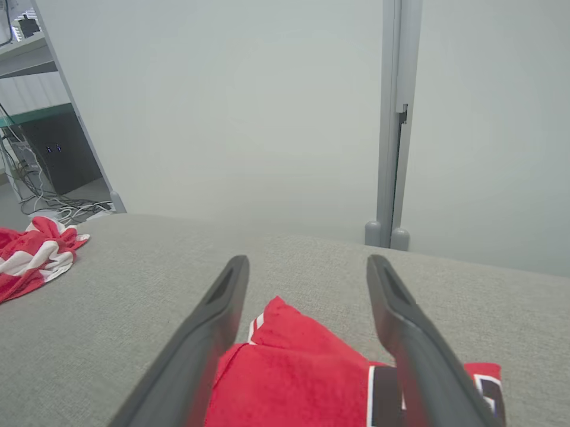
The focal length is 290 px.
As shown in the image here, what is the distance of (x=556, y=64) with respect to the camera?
1.358ft

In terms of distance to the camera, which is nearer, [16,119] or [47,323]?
[47,323]

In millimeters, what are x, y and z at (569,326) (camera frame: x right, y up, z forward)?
(248, -98, 227)

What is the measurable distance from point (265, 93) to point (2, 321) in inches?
23.43

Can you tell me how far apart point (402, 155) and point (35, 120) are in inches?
71.99

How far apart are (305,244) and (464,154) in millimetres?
357

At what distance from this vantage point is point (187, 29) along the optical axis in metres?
0.70

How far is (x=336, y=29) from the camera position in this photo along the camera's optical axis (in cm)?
55.9

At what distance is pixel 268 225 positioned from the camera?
84.5 centimetres

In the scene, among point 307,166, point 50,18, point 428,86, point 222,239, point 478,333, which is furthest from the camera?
point 50,18

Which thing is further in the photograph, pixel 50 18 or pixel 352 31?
pixel 50 18

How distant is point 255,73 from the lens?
0.67m

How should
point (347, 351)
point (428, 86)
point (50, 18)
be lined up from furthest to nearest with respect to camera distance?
point (50, 18)
point (428, 86)
point (347, 351)

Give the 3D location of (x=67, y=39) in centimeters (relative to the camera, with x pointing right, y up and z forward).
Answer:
(-62.6, 50.3, 89.5)

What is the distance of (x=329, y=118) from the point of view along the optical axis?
63.5 centimetres

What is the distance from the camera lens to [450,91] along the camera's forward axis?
0.50 m

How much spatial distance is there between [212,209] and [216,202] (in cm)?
3.6

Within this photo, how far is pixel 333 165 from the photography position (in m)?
0.67

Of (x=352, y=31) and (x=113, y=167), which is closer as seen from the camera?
(x=352, y=31)

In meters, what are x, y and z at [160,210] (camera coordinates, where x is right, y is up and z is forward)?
(-0.439, 0.010, 1.062)

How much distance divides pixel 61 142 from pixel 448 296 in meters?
2.04

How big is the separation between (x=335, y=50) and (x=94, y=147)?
2.968ft

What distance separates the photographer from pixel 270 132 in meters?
0.72
